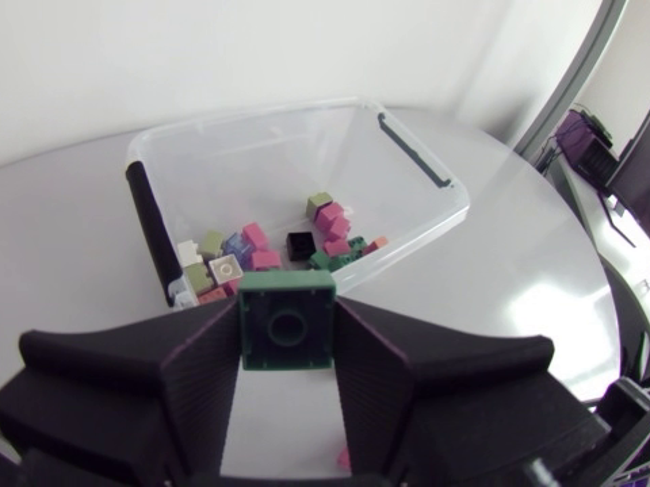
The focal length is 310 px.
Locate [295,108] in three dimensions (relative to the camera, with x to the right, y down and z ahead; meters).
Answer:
(-0.028, -0.138, 0.292)

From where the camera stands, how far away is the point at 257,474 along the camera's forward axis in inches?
9.70

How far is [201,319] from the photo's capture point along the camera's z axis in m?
0.067

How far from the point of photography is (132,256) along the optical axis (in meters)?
0.331

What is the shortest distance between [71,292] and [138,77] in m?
0.351

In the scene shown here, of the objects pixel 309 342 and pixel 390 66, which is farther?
pixel 390 66

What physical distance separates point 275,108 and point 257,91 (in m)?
0.304

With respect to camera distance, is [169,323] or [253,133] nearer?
[169,323]

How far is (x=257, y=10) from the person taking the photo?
0.381 m

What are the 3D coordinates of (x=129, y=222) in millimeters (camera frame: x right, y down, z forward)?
(-263, -25, 353)

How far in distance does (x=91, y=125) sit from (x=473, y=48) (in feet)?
3.103

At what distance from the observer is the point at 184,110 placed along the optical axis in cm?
48.0

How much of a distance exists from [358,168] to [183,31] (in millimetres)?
345

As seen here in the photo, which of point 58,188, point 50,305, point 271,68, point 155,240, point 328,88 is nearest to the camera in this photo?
point 155,240

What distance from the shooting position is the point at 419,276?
442 mm

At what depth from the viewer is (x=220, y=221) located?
0.349 metres

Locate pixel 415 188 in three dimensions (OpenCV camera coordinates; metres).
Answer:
(0.105, -0.061, 0.339)

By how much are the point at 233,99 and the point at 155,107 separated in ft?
0.493

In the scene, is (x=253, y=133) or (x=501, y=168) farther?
(x=501, y=168)

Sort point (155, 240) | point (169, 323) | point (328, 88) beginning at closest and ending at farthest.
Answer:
1. point (169, 323)
2. point (155, 240)
3. point (328, 88)

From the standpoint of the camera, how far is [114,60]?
32.6 centimetres

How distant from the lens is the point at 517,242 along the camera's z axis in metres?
0.569
